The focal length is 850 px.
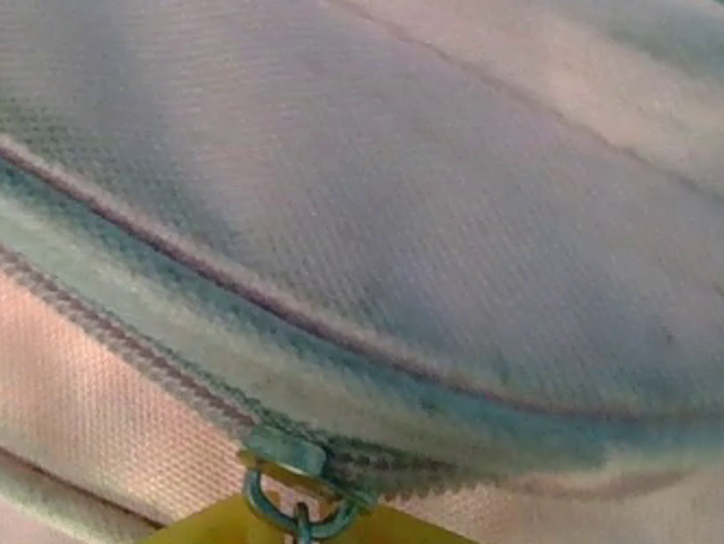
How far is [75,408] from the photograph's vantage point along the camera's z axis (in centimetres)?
9.4

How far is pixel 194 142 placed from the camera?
0.086 metres

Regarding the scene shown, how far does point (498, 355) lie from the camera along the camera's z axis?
88mm

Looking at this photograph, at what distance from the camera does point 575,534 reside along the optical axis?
100 millimetres

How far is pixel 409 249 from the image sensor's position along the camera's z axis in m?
0.087

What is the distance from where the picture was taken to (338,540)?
8.0 cm
